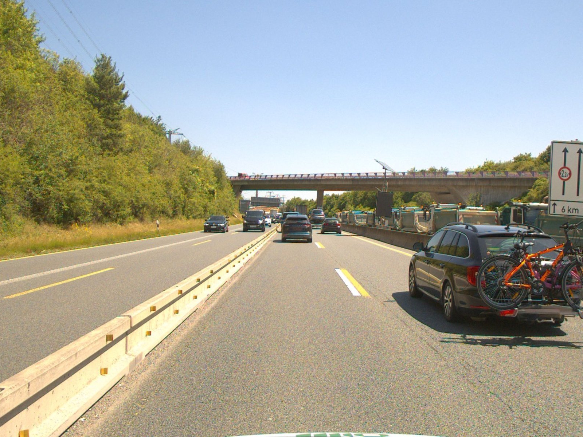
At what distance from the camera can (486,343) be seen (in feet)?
23.4

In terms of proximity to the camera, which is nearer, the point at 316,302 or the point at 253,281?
the point at 316,302

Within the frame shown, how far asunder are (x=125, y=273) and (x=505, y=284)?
1033 cm

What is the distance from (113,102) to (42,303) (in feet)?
149

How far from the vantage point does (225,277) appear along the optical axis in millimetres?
13171

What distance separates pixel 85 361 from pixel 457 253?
6024mm

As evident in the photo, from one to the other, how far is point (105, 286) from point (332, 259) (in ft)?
34.2

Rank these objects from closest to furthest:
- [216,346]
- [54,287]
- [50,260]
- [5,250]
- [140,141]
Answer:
[216,346], [54,287], [50,260], [5,250], [140,141]

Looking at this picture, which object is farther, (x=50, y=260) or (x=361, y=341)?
(x=50, y=260)

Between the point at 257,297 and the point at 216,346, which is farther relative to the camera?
the point at 257,297

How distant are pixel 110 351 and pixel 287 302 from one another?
554 cm

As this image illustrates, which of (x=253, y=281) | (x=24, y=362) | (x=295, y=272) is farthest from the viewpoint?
(x=295, y=272)

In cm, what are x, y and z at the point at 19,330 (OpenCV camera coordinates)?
(-351, 138, 774)

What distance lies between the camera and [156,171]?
64116mm

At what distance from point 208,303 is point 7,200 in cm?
1979

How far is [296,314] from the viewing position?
9.19 metres

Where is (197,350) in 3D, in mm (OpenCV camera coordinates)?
(-1073, 1432, 6770)

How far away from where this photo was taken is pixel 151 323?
6646mm

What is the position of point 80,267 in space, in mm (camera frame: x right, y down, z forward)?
(-5897, 1295, 16687)

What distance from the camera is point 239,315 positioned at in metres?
9.05

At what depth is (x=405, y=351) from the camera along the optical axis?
665cm

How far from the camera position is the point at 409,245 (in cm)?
3069

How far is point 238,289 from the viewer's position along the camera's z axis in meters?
12.2
